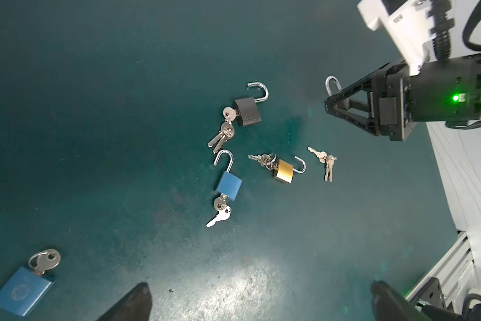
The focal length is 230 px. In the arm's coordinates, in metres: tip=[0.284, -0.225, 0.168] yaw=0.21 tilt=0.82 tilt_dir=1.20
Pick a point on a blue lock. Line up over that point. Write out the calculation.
Blue lock: at (24, 290)
Spot straight below the gripper: (177, 250)
Error right in the picture ≈ -0.107 m
Error up in the picture ≈ -0.017 m
Picture right, in the arm's axes = (cos(yaw), sin(yaw)) = (cos(0.21), sin(0.21)) = (0.978, 0.208)
Picture up, in the arm's axes = (-sin(yaw), cos(yaw)) = (-0.208, 0.978)
Move = error right × picture right + error up × picture up = -0.107 × (0.978, 0.208) + (-0.017) × (-0.208, 0.978) = (-0.101, -0.039) m
Goal = tip + move = (0.284, -0.225) + (-0.101, -0.039) = (0.183, -0.264) m
Length of the move = √((-0.101)² + (-0.039)²) = 0.108 m
Lined up to begin with (within 0.02 m)? 0.108 ≥ 0.02, so no
